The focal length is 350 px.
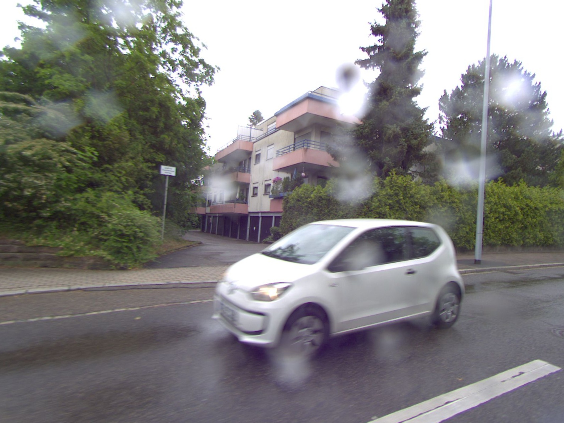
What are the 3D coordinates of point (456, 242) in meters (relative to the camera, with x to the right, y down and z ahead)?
(2.53, 0.44, 4.96)

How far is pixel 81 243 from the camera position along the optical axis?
856 cm

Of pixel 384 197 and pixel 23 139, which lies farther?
pixel 384 197

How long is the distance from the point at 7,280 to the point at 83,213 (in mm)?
2526

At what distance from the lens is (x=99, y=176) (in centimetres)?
949

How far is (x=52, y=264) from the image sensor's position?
8171 millimetres

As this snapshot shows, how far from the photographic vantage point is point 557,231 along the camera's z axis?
62.0 ft

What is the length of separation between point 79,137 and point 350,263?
8118mm

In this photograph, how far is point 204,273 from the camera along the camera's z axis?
316 inches

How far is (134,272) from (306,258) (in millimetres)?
4945

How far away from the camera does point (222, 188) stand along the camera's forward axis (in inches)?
1383

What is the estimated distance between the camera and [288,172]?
24504mm

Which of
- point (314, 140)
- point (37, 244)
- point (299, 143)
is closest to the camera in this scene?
point (37, 244)

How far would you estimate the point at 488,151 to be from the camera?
2237 cm

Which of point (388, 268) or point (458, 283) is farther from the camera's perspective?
point (458, 283)

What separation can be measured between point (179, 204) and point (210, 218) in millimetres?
27914

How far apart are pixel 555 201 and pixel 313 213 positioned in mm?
14776

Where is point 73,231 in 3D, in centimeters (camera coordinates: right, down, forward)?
(-506, 48, 863)

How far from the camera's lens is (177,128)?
1300 centimetres

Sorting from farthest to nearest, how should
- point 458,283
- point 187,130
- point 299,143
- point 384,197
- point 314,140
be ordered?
point 299,143
point 314,140
point 187,130
point 384,197
point 458,283

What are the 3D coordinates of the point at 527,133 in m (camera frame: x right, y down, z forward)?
(17.97, -5.49, 25.04)

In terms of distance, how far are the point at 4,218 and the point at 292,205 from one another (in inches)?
421

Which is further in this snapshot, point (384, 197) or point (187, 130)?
point (187, 130)
